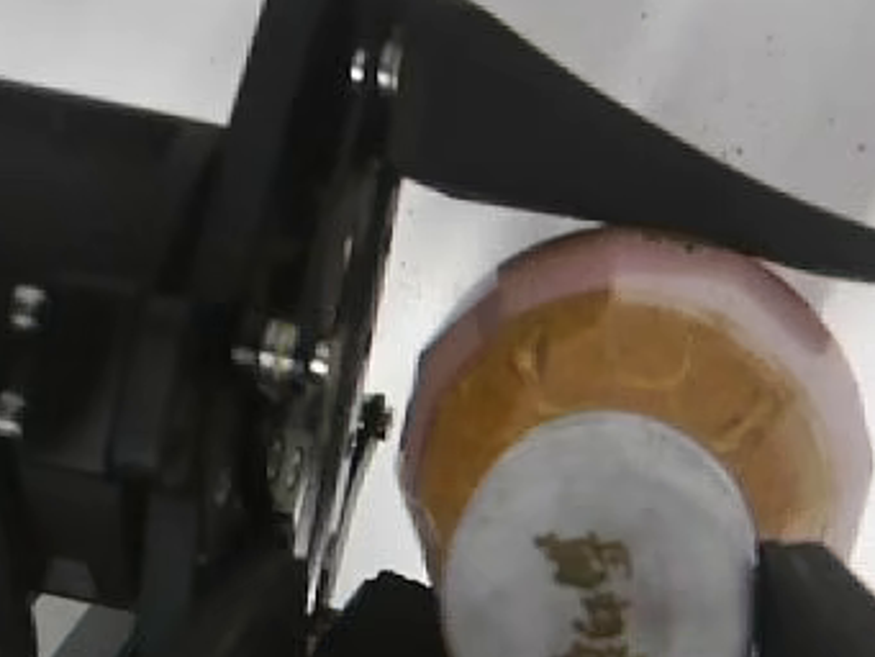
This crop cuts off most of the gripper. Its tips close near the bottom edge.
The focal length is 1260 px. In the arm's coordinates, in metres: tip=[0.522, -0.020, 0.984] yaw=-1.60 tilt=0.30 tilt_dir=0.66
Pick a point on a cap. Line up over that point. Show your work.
Cap: at (596, 594)
Going straight down, the gripper lands at: (532, 642)
Error right in the image ≈ 0.008 m
Error up in the image ≈ 0.008 m
Image right, in the arm's axes = (cos(yaw), sin(yaw)) = (cos(-1.60), sin(-1.60)) = (-0.029, -1.000)
Image up, in the arm's axes = (-sin(yaw), cos(yaw)) = (1.000, -0.029)
Move = error right × image right + error up × image up = 0.008 × (-0.029, -1.000) + 0.008 × (1.000, -0.029) = (0.008, -0.008) m
New position = tip + move = (0.522, -0.020) + (0.008, -0.008) = (0.530, -0.028) m
Length of the move = √(0.008² + (-0.008)²) = 0.011 m
Already lined up (within 0.02 m)? 0.011 < 0.02, so yes
